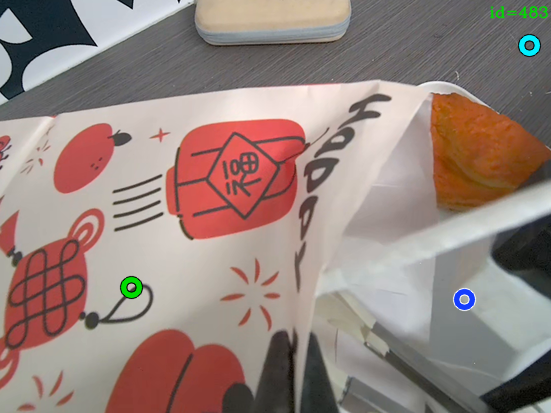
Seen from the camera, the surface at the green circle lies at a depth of 0.134 m.
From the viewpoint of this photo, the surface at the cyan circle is 0.348 m away.
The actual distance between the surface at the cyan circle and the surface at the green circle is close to 0.448 m.
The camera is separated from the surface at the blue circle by 0.086 m.
